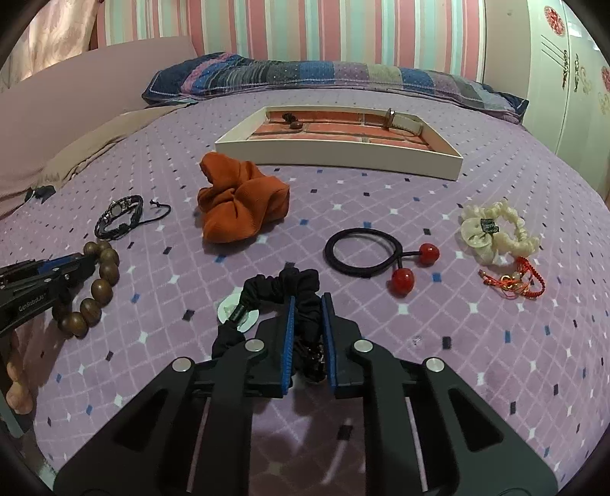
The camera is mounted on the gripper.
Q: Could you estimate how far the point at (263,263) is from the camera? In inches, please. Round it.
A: About 7 in
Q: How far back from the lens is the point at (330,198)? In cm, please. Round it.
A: About 22 cm
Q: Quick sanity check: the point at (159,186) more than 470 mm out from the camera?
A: No
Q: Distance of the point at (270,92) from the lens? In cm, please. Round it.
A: About 89 cm
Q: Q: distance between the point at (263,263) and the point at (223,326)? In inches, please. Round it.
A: About 2 in
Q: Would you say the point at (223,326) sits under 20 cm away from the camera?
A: Yes
